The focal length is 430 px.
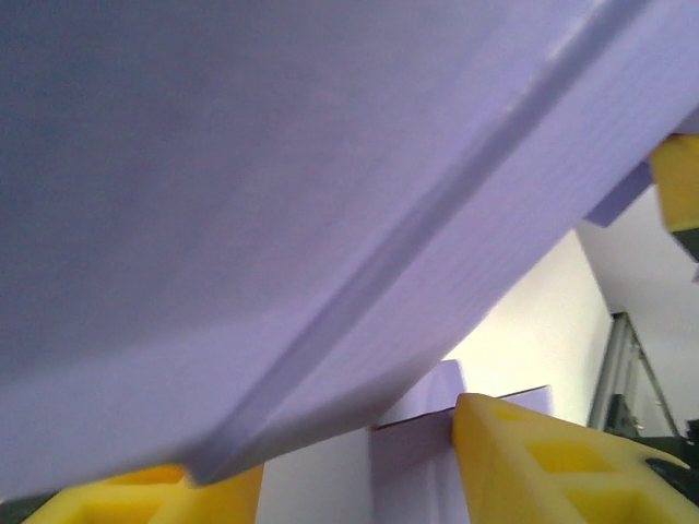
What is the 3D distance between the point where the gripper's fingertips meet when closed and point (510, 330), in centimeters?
29.9

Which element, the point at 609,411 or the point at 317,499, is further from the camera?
the point at 609,411

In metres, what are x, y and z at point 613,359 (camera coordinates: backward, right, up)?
(-0.518, 0.325, -0.119)

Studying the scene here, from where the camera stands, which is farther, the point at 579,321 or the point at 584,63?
the point at 579,321

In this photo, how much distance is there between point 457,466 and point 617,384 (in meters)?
0.497

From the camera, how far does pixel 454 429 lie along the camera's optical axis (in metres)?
0.094

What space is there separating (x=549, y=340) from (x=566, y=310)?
0.253 ft

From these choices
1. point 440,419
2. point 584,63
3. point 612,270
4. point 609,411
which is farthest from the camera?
point 612,270

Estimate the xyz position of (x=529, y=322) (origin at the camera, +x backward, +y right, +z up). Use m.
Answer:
(-0.392, 0.168, -0.056)

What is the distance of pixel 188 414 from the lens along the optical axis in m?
0.052

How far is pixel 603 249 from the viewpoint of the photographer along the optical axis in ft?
1.913

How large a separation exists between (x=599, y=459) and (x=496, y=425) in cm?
1.6

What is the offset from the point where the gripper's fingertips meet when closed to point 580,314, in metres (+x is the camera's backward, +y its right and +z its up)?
(-0.418, 0.279, -0.029)

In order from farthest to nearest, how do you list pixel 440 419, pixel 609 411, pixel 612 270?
pixel 612 270 → pixel 609 411 → pixel 440 419

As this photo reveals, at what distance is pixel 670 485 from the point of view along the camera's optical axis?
57 mm

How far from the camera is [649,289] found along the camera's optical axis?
0.576 m

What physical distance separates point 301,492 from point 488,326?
208mm

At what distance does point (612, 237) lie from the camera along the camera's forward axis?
571 mm

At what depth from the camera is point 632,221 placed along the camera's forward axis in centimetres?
55.1

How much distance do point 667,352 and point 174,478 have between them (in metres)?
0.720

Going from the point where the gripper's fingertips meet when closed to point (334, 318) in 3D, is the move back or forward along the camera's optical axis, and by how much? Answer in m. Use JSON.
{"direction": "back", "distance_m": 0.038}

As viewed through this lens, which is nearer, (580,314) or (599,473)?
(599,473)

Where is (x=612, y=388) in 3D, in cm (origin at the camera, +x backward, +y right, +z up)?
(-47.8, 29.9, -14.2)

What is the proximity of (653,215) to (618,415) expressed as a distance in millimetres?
263

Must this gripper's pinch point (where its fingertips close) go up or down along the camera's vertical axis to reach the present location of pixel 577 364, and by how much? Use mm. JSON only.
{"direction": "down", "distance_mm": 75}

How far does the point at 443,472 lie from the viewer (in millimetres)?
98

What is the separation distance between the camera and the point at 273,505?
16.1cm
